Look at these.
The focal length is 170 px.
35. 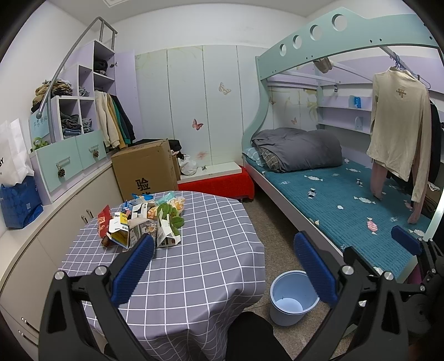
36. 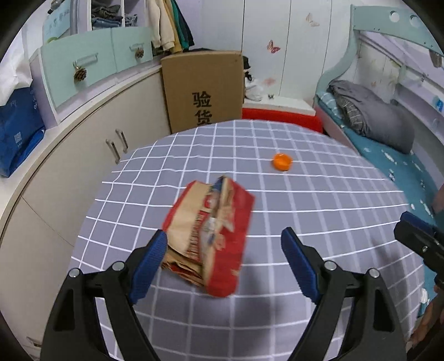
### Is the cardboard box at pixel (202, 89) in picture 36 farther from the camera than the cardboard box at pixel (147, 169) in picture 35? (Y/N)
N

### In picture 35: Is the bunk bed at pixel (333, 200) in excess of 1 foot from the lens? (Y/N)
Y

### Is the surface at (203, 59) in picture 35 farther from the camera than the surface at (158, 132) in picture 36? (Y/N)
Y

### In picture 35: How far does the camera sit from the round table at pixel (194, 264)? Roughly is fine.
approx. 1 foot

